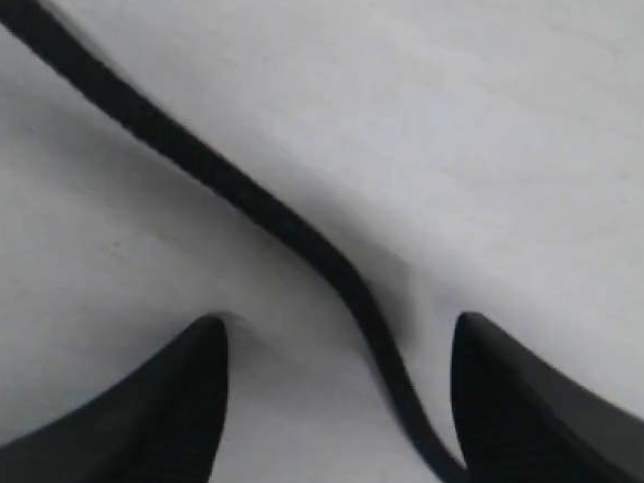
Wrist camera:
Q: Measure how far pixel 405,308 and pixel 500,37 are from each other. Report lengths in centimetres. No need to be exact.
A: 7 centimeters
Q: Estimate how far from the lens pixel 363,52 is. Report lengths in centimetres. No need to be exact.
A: 12 centimeters
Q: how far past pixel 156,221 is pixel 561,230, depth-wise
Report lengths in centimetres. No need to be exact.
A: 3 centimeters
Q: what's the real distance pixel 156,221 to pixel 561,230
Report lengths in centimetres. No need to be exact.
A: 10 centimeters
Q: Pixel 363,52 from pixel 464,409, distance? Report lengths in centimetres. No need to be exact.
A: 8 centimeters
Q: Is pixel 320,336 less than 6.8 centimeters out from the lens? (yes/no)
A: no
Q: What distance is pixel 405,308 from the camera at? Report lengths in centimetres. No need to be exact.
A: 14 centimeters
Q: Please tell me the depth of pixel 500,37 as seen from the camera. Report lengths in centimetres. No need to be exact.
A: 12 centimeters
